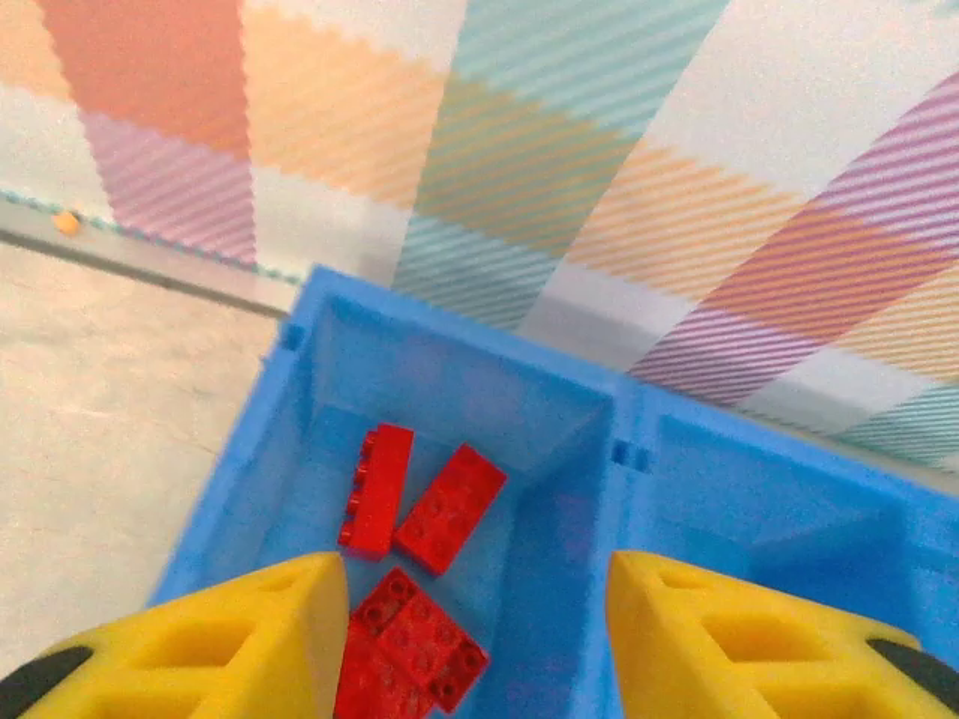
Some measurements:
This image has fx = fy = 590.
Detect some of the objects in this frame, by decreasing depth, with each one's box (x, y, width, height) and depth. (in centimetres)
small orange object: [52, 211, 29, 26], 35.8 cm
red toy brick: [394, 445, 112, 130], 29.7 cm
red toy brick: [339, 424, 75, 136], 28.5 cm
colorful plaid cloth: [0, 0, 959, 470], 27.7 cm
red toy brick: [340, 568, 148, 145], 27.3 cm
red toy brick: [334, 623, 101, 96], 26.0 cm
blue plastic bin: [153, 270, 806, 449], 25.0 cm

